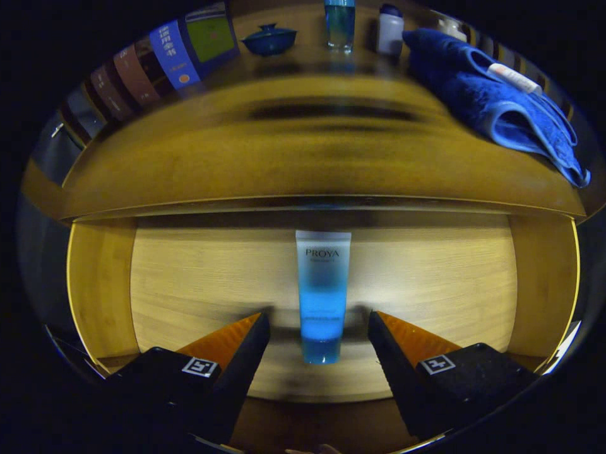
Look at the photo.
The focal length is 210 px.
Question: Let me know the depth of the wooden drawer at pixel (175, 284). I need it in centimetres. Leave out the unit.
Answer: 19

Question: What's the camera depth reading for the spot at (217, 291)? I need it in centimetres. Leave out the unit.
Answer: 18

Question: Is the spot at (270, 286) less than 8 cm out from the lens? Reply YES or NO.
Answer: NO

